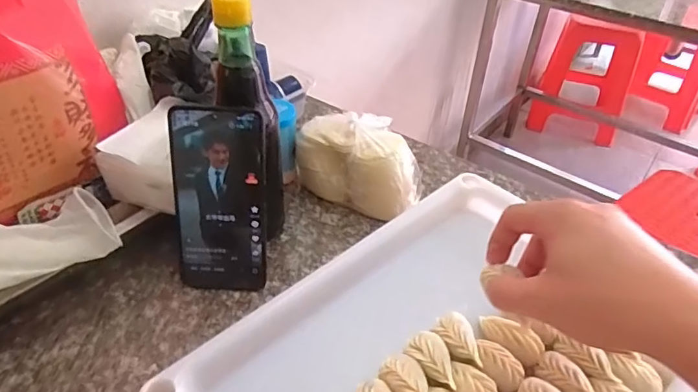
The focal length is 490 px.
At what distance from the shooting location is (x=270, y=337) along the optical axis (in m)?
0.382

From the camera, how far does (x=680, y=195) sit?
3.356 feet

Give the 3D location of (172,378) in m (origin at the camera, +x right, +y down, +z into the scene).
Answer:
(-0.120, 0.124, 0.334)

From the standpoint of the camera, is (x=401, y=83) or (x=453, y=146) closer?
(x=401, y=83)

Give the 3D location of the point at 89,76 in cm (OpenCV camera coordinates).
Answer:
(-23.9, -11.1, 45.4)

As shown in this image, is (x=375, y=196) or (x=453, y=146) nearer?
(x=375, y=196)

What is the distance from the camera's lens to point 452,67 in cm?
145.8

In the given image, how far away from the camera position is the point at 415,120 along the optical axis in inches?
56.07

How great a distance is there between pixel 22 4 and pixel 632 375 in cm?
54.7

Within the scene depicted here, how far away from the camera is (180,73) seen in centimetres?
51.4

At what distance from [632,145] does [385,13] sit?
1305 millimetres

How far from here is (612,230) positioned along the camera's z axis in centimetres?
26.8

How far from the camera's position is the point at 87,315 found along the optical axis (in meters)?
0.426

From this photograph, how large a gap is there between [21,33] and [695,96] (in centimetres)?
237.3

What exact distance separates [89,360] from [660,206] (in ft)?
3.401

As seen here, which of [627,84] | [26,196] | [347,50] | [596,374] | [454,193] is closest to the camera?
[596,374]

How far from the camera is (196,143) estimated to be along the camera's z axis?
406 millimetres

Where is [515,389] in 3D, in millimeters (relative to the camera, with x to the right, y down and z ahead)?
(118, 137, 350)

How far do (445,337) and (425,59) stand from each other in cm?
106.1

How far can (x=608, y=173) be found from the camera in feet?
6.422

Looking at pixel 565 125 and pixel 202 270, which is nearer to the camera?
pixel 202 270

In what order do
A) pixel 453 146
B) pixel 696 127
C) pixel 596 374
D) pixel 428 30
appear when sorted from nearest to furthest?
pixel 596 374, pixel 428 30, pixel 453 146, pixel 696 127
